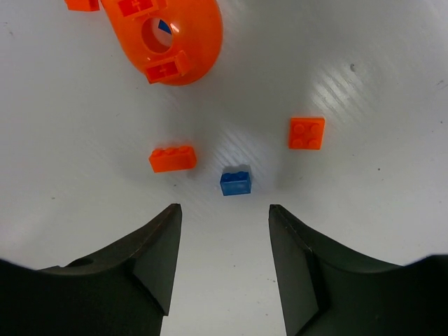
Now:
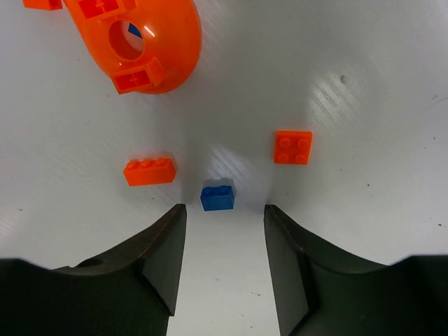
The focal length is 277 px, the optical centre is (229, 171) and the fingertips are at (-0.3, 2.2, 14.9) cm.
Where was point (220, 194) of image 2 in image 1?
[238, 179]
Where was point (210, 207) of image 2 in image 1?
[229, 192]
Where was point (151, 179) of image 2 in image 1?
[174, 166]
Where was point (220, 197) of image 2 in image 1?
[238, 182]
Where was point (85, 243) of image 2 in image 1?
[110, 231]
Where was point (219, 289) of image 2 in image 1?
[235, 275]
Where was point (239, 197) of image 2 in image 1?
[255, 182]
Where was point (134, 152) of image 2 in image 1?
[159, 141]
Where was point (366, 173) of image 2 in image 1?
[376, 157]
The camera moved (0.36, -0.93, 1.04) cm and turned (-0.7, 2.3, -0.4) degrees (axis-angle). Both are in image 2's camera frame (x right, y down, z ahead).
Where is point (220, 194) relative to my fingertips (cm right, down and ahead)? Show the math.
Same point in image 1: (238, 179)
Lens distortion: small
Without the rotation = (238, 179) rotated by (0.7, -2.3, 0.4) degrees = (227, 176)
Parallax in y = 176 - 194 = -18 px
Pixels from centre = 176 - 171 = 5 px
Depth = (focal length × move down - pixels from centre × move ahead) / parallax = (277 × (-0.93) - 5 × 1.04) / (-18) = (-257.61 - 5.2) / (-18) = -262.81 / (-18) = 14.6 cm
Right of the camera = (x - centre x) × depth / focal length = (220 - 229) × 14.6 / 277 = -0.5 cm
Down from the camera = (y - centre y) × depth / focal length = (194 - 171) × 14.6 / 277 = 1.2 cm
Offset = (right, down, depth) - fingertips = (-0.5, 1.2, 14.6) - (-0.3, 2.2, 14.9) = (-0.2, -1.0, -0.3) cm
If I closed now, would that point be between the fingertips? maybe
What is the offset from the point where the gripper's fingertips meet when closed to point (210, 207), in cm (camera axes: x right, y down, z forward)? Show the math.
Same point in image 1: (229, 192)
Lens distortion: small
Without the rotation = (229, 192) rotated by (0.7, -2.3, 0.4) degrees = (218, 189)
Parallax in y = 189 - 207 = -18 px
Pixels from centre = 189 - 171 = 18 px
Depth = (focal length × move down - pixels from centre × move ahead) / parallax = (277 × (-0.93) - 18 × 1.04) / (-18) = (-257.61 - 18.72) / (-18) = -276.33 / (-18) = 15.4 cm
Right of the camera = (x - centre x) × depth / focal length = (210 - 229) × 15.4 / 277 = -1.1 cm
Down from the camera = (y - centre y) × depth / focal length = (207 - 171) × 15.4 / 277 = 2.0 cm
Offset = (right, down, depth) - fingertips = (-1.1, 2.0, 15.4) - (-0.3, 2.2, 14.9) = (-0.8, -0.2, 0.5) cm
If I closed now, would that point be between the fingertips? yes
